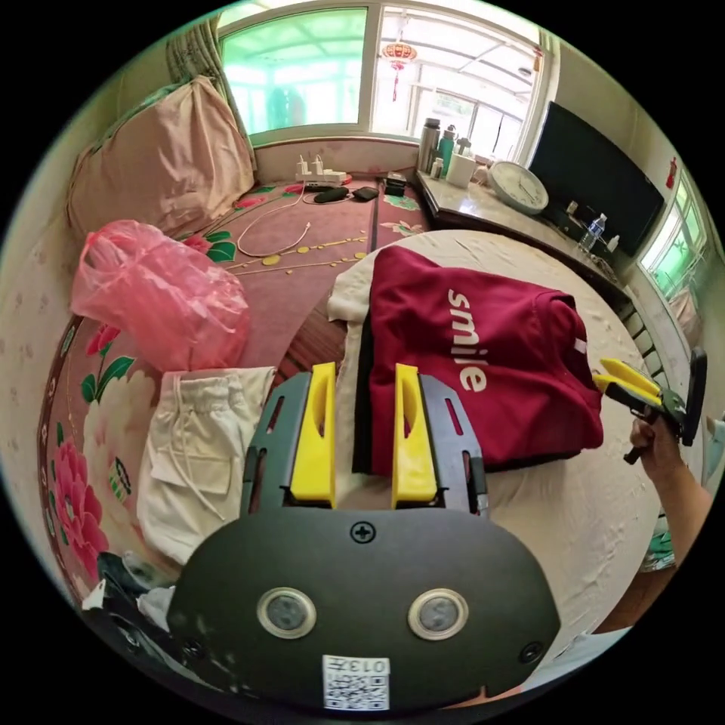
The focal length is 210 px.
Query: Is the point at (x=411, y=499) at less than 12 centimetres from the camera?
Result: yes
Query: Could you estimate how far the point at (x=319, y=553) is from the camera?
Result: 4.0 centimetres
Query: Which has more distance from the camera: the point at (x=362, y=315) or the point at (x=438, y=520)?
Result: the point at (x=362, y=315)
